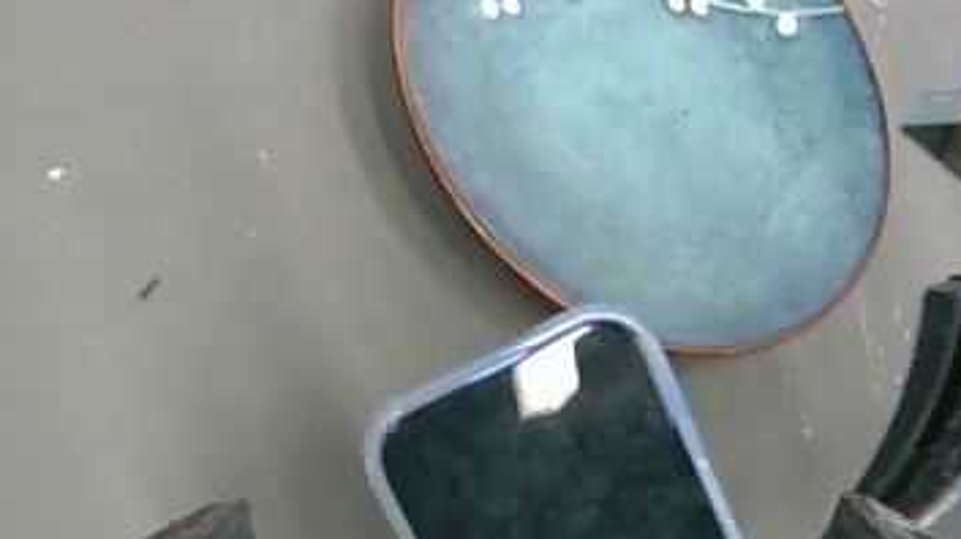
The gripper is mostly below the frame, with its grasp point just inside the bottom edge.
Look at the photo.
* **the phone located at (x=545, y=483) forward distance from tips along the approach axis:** 6.5 cm
